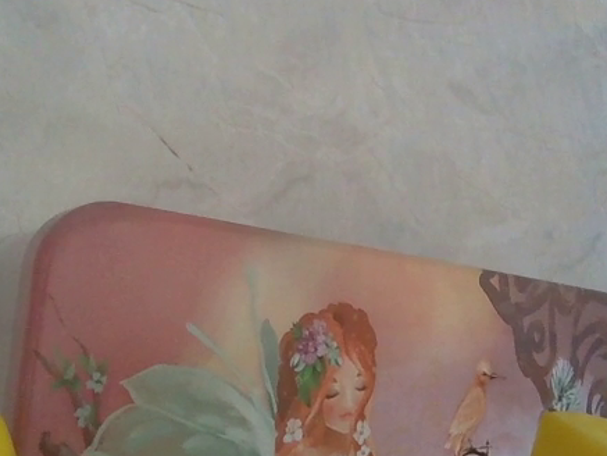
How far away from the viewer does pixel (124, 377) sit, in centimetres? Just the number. 10
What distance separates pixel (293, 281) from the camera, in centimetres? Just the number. 13
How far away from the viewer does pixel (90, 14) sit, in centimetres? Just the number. 19
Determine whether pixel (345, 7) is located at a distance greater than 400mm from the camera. Nope
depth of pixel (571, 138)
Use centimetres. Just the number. 40
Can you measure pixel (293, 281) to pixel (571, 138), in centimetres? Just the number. 34
